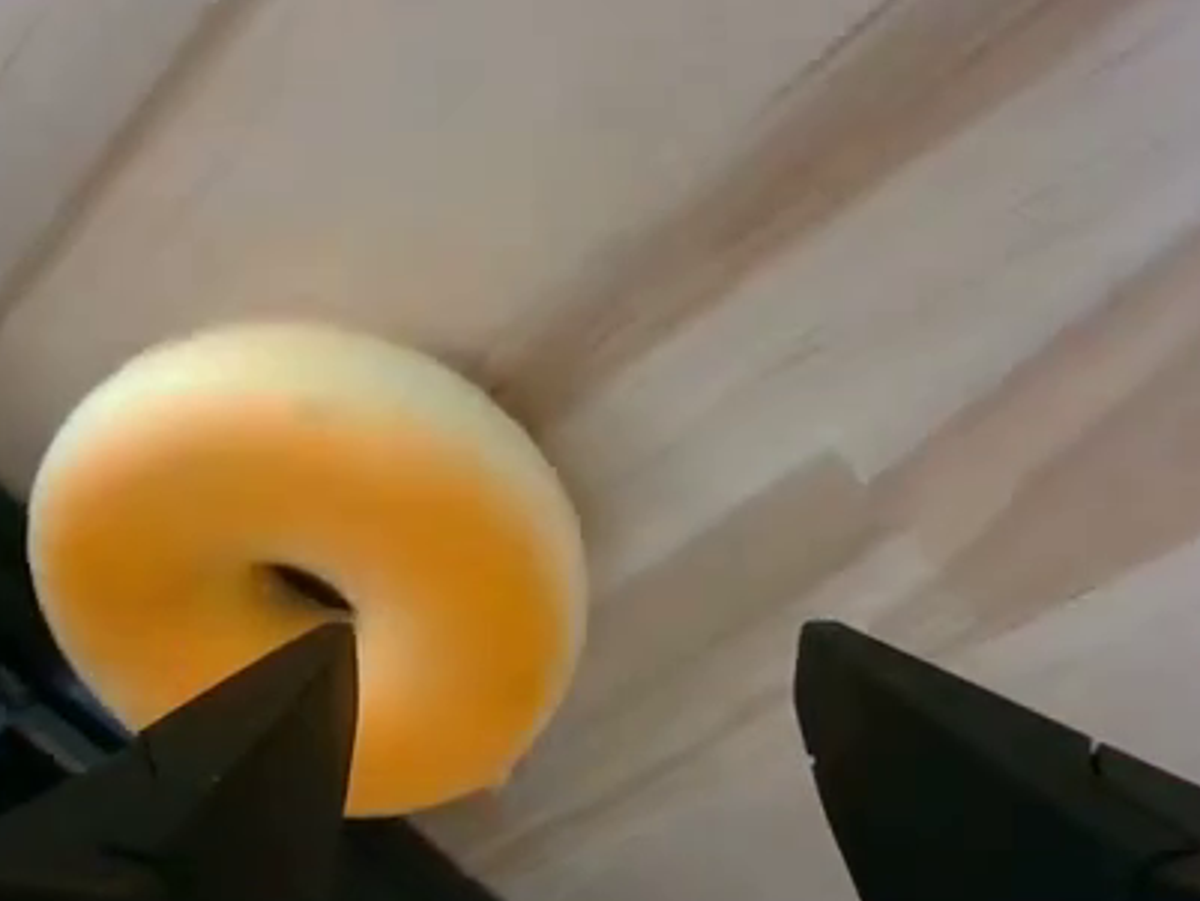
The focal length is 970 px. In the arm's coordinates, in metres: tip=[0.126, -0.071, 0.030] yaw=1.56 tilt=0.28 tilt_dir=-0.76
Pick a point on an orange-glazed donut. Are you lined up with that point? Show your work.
Orange-glazed donut: at (282, 444)
Where the gripper would land: (600, 559)
Gap right in the image ≈ -0.036 m
Gap up in the image ≈ 0.020 m
Image right, in the arm's axes = (cos(yaw), sin(yaw)) = (cos(1.56), sin(1.56)) = (0.011, 1.000)
Image up, in the arm's axes = (-sin(yaw), cos(yaw)) = (-1.000, 0.011)
Move = gap right × image right + gap up × image up = -0.036 × (0.011, 1.000) + 0.020 × (-1.000, 0.011) = (-0.020, -0.036) m
Goal = tip + move = (0.126, -0.071) + (-0.020, -0.036) = (0.106, -0.107) m
Length of the move = √((-0.020)² + (-0.036)²) = 0.041 m
Lined up (within 0.02 m)? 0.041 ≥ 0.02, so no
